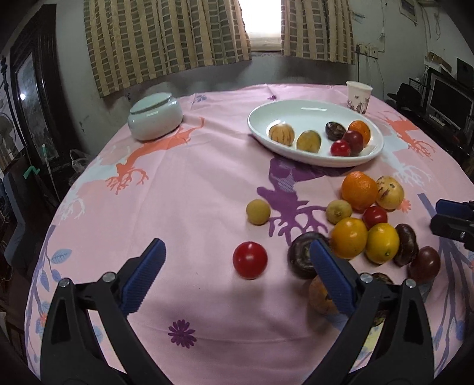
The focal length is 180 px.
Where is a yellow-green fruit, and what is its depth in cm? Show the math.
Position in the image: (257, 210)
Edges: (258, 199), (258, 225)
Span in pixels = 225 - 199 = 26 px
True span: about 2.7 cm
Depth = focal length * true span / span in pixels = 180 * 2.7 / 26 = 18.7 cm
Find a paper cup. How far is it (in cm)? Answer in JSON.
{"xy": [359, 92], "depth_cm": 31.9}
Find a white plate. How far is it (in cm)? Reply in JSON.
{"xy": [305, 115], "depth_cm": 36.3}
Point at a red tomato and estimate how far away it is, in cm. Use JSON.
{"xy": [249, 258], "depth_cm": 13.9}
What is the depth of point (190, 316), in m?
0.124
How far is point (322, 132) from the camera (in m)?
0.308
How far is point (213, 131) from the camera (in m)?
0.352
